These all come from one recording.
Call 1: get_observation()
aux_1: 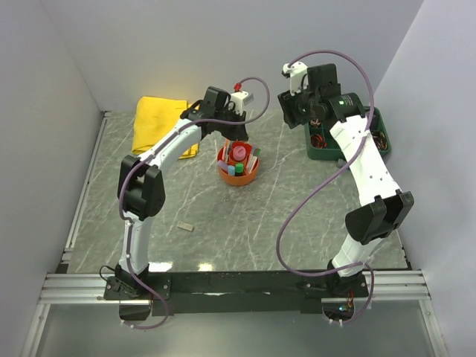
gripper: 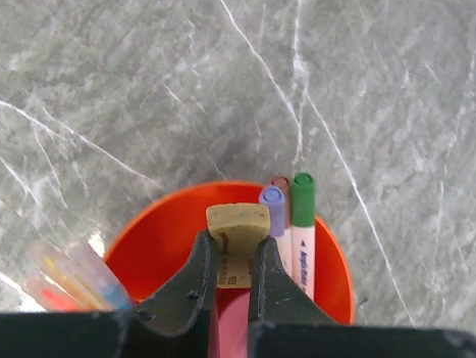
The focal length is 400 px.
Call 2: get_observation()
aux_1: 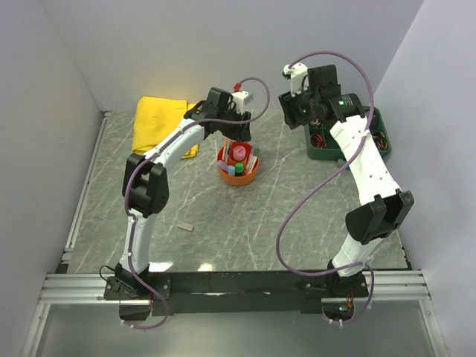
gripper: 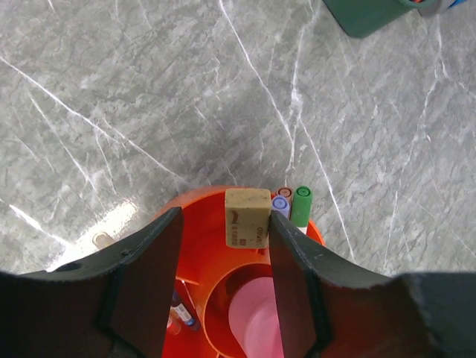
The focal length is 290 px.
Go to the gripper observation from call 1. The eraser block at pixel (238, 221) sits 5.4 inches from the camera.
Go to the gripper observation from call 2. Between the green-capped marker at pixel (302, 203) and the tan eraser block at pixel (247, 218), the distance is 2.5 inches.
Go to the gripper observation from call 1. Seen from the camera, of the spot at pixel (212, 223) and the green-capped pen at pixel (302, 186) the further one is the green-capped pen at pixel (302, 186).
